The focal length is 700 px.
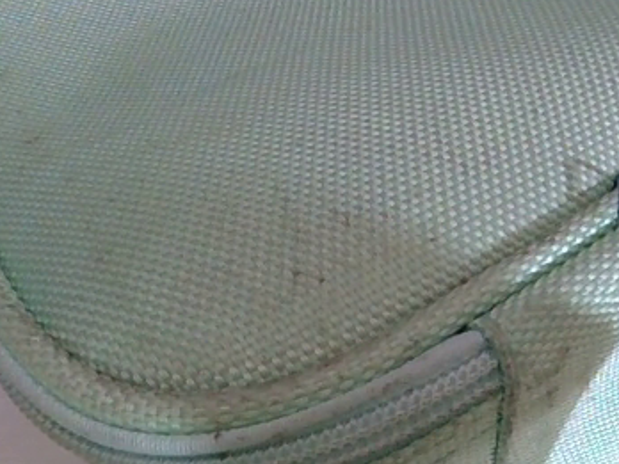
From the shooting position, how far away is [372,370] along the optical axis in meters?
0.080

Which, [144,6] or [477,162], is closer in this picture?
[477,162]

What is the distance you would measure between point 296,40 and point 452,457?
0.080 meters

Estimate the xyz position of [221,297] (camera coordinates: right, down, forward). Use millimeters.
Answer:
(-11, 8, 89)

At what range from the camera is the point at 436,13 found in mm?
132

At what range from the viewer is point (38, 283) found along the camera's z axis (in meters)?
0.095

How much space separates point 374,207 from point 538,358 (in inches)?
1.17

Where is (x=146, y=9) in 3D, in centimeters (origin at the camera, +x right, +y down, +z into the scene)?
(-3.3, -4.5, 14.7)

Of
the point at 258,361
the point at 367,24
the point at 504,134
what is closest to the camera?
the point at 258,361

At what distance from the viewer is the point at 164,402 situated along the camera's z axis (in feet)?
0.264

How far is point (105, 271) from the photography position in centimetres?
9.5

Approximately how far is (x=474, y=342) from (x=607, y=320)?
0.023m

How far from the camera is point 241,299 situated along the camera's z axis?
88mm

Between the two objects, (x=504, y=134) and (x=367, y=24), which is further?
(x=367, y=24)

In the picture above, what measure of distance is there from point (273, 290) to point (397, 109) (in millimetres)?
40

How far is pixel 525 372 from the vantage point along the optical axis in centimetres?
8.7

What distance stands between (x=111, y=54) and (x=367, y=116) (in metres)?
0.055

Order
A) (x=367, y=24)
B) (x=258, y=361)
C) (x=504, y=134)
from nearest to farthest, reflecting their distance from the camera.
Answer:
(x=258, y=361), (x=504, y=134), (x=367, y=24)

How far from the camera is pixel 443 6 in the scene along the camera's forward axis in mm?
134

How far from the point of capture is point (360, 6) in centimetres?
13.8

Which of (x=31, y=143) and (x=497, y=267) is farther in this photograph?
(x=31, y=143)

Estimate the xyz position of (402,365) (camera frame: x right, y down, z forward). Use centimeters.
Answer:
(1.1, 1.6, 8.1)

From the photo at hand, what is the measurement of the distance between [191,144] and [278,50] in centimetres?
2.9
